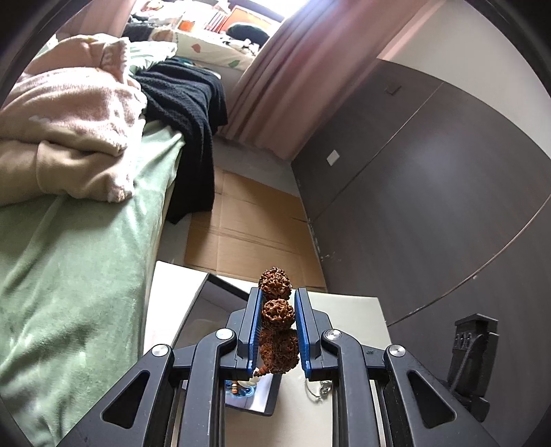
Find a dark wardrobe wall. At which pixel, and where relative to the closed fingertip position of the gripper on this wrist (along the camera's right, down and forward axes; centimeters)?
(430, 179), offset (61.8, -27.5, 53.1)

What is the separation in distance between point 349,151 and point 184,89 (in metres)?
0.939

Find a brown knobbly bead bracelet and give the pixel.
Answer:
(276,309)

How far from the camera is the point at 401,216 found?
2.516 feet

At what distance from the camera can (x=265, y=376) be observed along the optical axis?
18.9 centimetres

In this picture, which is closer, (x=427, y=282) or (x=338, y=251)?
(x=427, y=282)

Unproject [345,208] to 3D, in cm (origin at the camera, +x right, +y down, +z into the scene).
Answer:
(36.1, -15.8, 106.3)

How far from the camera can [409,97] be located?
767mm

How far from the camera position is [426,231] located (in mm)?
655

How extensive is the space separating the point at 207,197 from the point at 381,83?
1.248 m

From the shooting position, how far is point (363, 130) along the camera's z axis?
1044 millimetres

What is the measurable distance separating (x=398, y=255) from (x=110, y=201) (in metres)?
0.889

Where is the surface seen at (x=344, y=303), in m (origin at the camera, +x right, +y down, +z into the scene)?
(0.125, 0.120, 0.367)

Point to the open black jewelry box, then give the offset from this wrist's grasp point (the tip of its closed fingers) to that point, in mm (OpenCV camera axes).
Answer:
(207, 303), offset (-81, 40, 99)

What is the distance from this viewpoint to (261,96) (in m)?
1.150

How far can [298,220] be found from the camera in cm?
126.7

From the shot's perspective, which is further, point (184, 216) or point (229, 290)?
point (184, 216)

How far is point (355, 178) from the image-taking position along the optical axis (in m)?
1.046

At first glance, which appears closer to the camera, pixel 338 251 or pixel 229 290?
pixel 229 290

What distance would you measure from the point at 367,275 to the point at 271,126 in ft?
3.799
